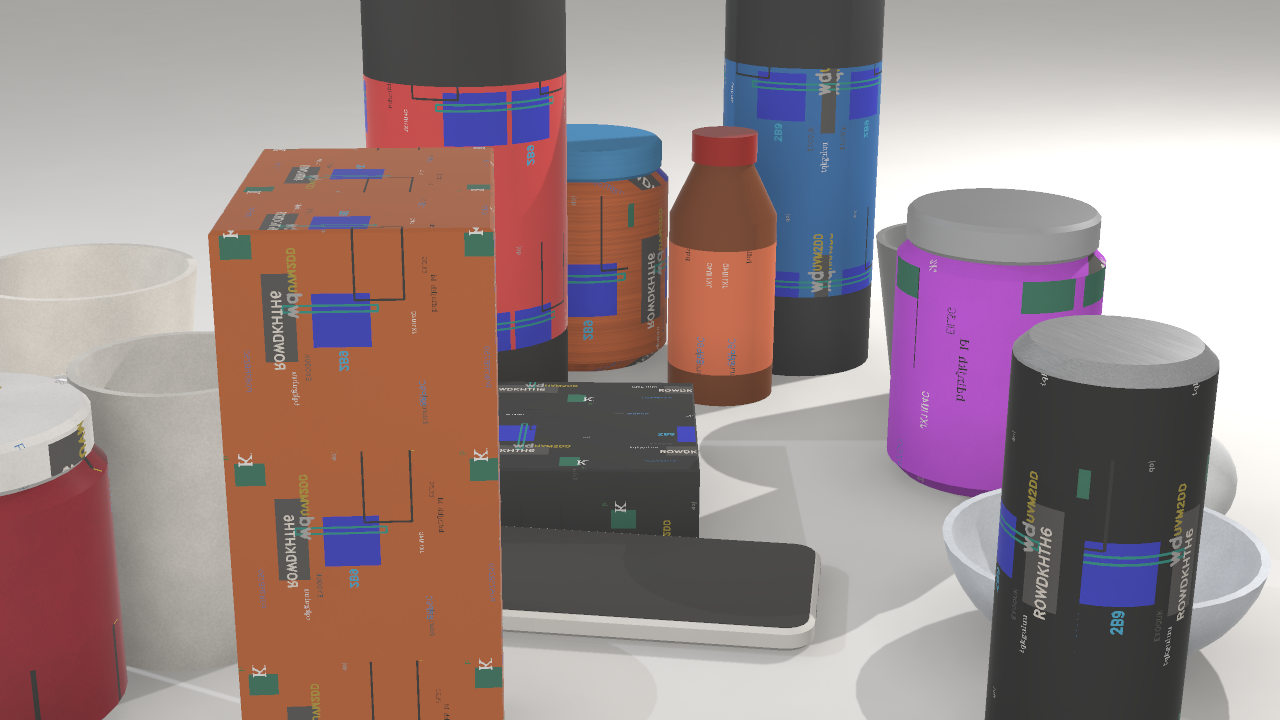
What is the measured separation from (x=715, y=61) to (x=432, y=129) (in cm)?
119.2

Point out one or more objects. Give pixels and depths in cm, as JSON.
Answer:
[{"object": "box", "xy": [362, 433], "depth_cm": 41.6}, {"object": "jar", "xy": [974, 319], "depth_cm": 68.6}]

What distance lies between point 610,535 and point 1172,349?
0.842 feet

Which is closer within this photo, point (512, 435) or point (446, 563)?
point (446, 563)

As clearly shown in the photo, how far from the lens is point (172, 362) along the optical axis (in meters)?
0.603

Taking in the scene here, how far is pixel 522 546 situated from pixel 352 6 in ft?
6.023

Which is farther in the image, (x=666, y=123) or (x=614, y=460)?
(x=666, y=123)

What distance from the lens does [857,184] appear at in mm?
842

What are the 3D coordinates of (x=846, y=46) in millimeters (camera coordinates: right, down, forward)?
(96, -145, 816)

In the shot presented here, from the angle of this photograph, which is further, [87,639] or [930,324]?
[930,324]

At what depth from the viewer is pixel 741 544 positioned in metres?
0.646

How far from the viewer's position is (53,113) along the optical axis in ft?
5.105

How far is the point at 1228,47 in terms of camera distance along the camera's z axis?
6.645 feet

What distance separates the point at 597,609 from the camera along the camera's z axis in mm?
594

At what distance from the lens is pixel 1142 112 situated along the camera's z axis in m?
1.598

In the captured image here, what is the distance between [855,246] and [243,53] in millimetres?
1234

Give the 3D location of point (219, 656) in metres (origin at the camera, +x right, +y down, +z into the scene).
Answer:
(-0.136, 0.096, 0.569)

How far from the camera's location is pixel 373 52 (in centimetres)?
74.0
